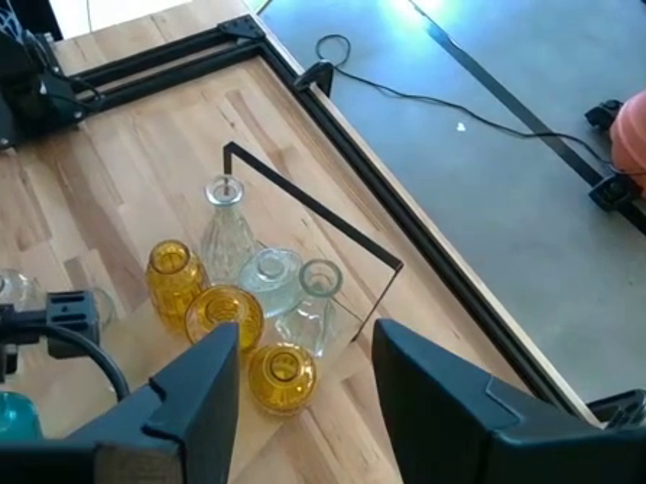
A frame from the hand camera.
When handing tools across in bottom-to-top image order, which of the amber vase at pixel (175, 273) or the blue vase at pixel (9, 421) passes over last?

the amber vase

If you swept your gaze across the photo from one side edge to the other, which edge, left or right, should you start from to reach the blue vase at pixel (9, 421) as late as possible?

right

Suppose someone exchanges the positions of the amber vase at pixel (175, 273) and the blue vase at pixel (9, 421); where would the amber vase at pixel (175, 273) sit relative to the blue vase at pixel (9, 421) in the photo, right or left?

left

From the camera's perspective, if the gripper moves sideways to knock the amber vase at pixel (175, 273) aside, is the gripper side closest to the amber vase at pixel (175, 273) its right or left?

left

